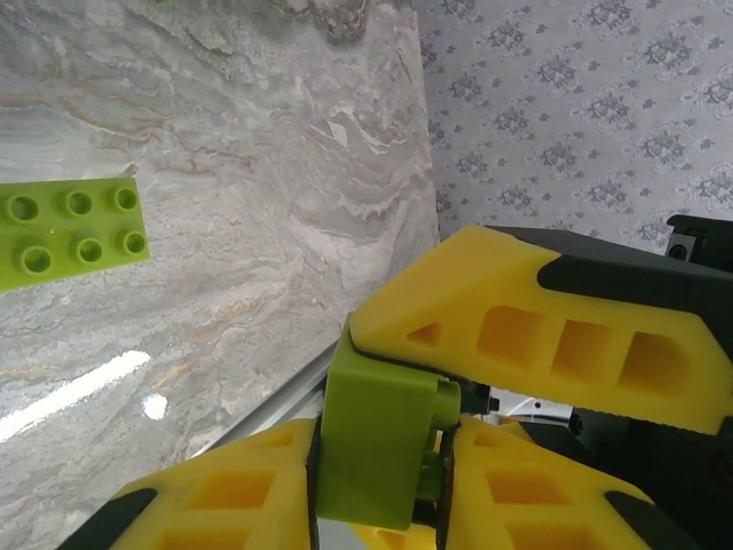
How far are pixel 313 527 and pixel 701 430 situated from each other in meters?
0.07

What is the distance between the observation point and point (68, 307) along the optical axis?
245 millimetres

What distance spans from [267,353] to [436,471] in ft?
1.04

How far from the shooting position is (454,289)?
0.08m

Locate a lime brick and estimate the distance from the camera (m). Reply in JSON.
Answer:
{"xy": [372, 440], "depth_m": 0.082}

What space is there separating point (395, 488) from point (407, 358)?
0.082 ft

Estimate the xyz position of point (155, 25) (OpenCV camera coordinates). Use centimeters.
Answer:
(-13.7, -15.8, 28.1)

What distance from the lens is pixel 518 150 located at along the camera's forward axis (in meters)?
0.68

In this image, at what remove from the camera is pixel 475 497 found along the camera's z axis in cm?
6.1

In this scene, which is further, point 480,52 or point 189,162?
point 480,52

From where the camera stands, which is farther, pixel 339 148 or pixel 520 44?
pixel 520 44

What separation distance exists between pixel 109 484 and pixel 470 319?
0.932 feet

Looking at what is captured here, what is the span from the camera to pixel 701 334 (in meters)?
0.07

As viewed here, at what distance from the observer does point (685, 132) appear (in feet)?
1.87

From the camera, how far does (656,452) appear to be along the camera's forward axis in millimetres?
111

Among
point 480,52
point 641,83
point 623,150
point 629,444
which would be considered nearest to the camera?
point 629,444

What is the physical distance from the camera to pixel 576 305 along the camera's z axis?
0.07 meters

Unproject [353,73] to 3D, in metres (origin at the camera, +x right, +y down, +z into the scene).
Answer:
(-0.020, -0.213, 0.473)
